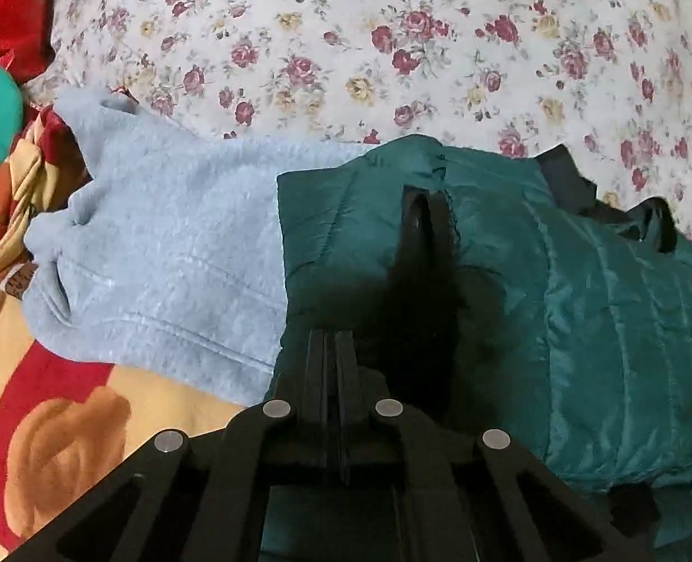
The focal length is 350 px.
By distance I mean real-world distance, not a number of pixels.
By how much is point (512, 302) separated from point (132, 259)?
0.24 m

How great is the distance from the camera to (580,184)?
0.671ft

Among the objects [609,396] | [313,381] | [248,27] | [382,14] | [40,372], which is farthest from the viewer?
[248,27]

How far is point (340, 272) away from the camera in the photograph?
6.49 inches

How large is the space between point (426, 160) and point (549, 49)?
18.7cm

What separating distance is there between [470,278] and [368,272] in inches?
1.98

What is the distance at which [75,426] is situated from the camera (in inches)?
5.67

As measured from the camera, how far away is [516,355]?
123 mm

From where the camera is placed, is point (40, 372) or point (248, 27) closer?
point (40, 372)

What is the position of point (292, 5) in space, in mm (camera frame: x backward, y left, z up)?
(-250, 48, 262)

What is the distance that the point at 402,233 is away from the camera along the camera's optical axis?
0.16 m

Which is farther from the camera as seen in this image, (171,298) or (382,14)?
(382,14)

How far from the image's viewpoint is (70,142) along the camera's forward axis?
0.24 m

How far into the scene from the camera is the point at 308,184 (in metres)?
0.20

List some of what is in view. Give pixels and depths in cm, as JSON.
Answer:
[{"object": "soft grey fleece", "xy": [164, 241], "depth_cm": 20.8}, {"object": "flowery bed", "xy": [388, 6], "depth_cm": 23.4}]

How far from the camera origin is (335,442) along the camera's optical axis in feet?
0.23

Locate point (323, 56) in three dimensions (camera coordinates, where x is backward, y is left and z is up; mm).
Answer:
(-258, 18, 197)

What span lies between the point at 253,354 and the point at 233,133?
21.0 centimetres
